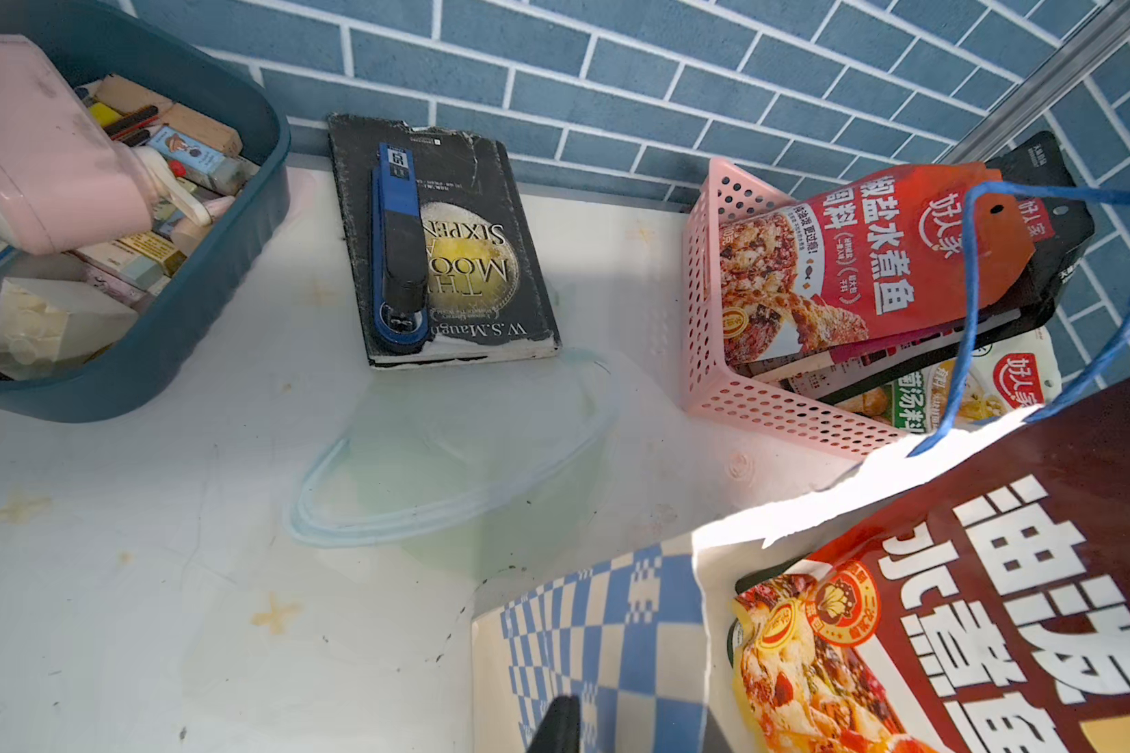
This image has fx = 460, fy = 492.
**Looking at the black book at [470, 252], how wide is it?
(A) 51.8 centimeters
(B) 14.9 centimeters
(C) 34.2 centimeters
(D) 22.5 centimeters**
(B) 14.9 centimeters

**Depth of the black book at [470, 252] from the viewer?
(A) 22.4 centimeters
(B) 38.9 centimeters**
(B) 38.9 centimeters

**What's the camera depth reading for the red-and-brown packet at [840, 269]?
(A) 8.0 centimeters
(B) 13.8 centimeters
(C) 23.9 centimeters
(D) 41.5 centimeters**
(D) 41.5 centimeters

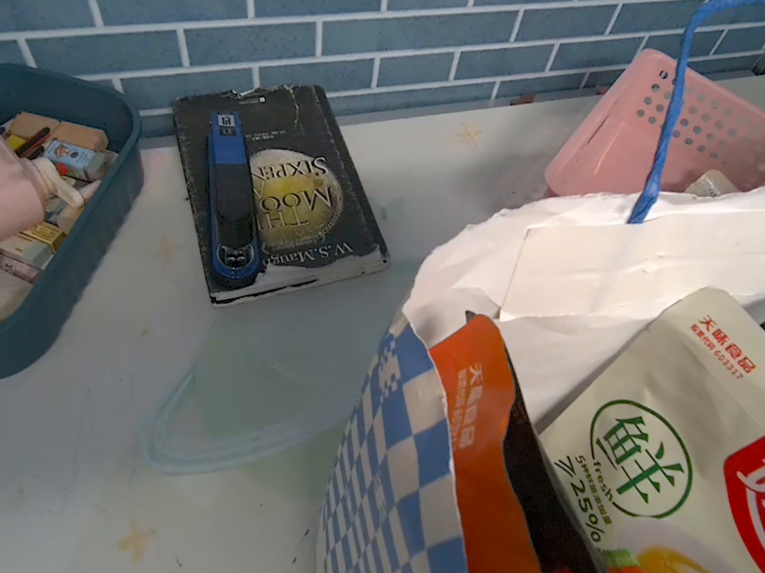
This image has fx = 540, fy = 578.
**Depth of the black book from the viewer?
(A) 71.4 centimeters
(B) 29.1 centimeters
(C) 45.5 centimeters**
(C) 45.5 centimeters

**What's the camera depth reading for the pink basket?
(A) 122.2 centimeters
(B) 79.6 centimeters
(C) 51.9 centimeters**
(C) 51.9 centimeters

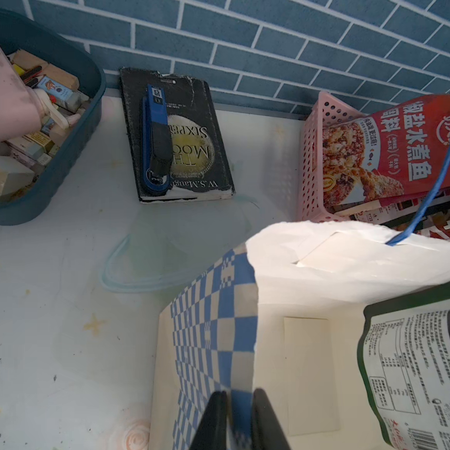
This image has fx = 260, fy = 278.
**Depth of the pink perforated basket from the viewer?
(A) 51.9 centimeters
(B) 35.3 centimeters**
(A) 51.9 centimeters

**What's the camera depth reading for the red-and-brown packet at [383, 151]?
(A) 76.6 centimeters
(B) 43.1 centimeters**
(B) 43.1 centimeters

